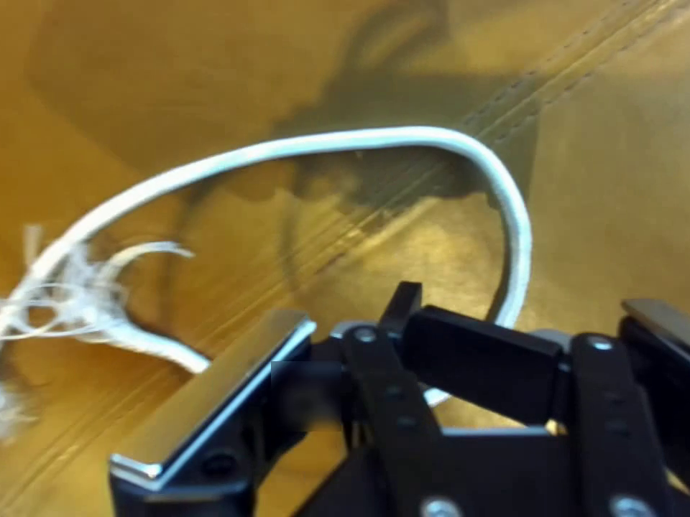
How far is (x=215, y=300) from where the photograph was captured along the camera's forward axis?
22.1 centimetres

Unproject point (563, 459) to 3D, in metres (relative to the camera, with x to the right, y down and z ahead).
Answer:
(0.036, 0.033, 0.089)

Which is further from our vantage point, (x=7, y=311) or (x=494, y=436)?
(x=7, y=311)

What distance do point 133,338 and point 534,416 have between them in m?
0.16

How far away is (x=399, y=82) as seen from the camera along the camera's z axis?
18.9 cm

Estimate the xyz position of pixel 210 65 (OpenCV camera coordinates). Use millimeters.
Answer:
(-48, -68, 184)

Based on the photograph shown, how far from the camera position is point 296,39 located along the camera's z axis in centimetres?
18.2

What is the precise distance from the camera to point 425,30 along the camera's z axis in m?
0.18

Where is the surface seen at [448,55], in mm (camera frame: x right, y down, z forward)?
(36, -71, 186)

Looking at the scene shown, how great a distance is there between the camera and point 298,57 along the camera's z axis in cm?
18.4

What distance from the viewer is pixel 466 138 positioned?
0.19 metres

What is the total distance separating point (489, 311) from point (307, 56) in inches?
4.89

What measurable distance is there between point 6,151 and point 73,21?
0.185 ft

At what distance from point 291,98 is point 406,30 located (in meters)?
0.05

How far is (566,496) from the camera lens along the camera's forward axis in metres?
0.08

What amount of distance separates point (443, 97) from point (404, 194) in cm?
3.8

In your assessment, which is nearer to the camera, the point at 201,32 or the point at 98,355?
the point at 201,32

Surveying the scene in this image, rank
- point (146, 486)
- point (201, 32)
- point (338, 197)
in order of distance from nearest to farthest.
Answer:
1. point (146, 486)
2. point (201, 32)
3. point (338, 197)

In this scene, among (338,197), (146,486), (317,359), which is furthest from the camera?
(338,197)

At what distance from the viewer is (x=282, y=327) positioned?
13.4 cm

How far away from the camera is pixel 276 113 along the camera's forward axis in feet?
0.63

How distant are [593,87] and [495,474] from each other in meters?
0.15

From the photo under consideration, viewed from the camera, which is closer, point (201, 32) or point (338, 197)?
point (201, 32)
